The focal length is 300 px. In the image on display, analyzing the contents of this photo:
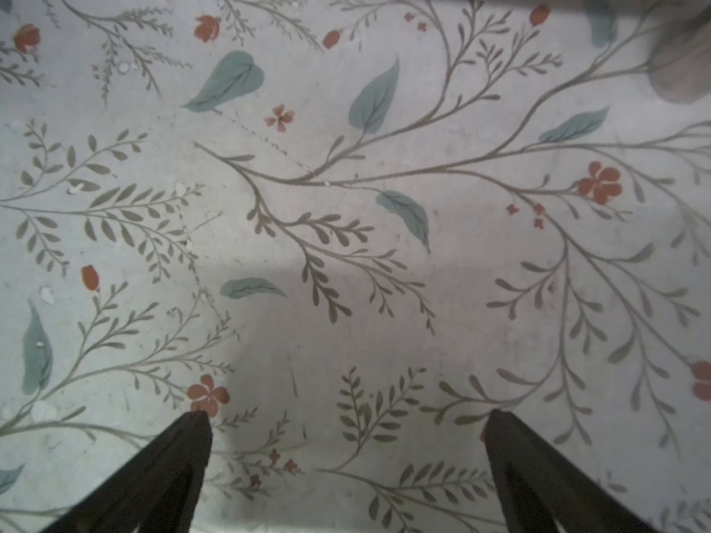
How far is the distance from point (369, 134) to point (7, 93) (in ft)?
0.51

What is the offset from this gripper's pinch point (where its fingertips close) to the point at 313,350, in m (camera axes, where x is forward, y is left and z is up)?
(0.015, 0.013, 0.020)

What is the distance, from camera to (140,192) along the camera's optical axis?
11.6cm

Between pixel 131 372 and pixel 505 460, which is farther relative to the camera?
pixel 131 372

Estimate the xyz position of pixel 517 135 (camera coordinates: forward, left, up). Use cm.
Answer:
(11.9, -6.4, 4.8)

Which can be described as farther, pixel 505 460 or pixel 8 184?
pixel 8 184

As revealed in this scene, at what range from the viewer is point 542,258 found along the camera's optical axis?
114mm

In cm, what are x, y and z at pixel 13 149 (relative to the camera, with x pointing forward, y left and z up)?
(11.8, 14.2, 4.5)

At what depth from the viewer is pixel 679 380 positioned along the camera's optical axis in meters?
0.11

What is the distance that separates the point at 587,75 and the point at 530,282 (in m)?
0.08

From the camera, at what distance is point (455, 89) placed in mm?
120

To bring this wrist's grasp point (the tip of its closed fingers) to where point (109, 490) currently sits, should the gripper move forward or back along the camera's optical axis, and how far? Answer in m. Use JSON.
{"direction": "back", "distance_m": 0.034}

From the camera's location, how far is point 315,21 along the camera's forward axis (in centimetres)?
12.3

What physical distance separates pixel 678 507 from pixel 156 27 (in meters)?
0.26

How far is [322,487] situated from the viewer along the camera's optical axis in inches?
4.18

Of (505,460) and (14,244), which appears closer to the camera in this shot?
(505,460)

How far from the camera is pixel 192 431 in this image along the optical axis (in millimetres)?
86

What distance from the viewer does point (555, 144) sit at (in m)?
0.12

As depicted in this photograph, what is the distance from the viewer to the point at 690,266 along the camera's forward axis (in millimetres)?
114

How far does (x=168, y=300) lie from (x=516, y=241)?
5.27 inches

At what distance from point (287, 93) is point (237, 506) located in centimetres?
14.7

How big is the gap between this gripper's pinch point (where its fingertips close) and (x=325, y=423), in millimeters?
15

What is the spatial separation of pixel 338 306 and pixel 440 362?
42 millimetres

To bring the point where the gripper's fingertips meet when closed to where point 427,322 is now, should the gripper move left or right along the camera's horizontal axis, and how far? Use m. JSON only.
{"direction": "right", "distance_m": 0.029}

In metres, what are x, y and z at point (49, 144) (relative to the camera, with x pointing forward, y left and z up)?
(0.118, 0.127, 0.047)
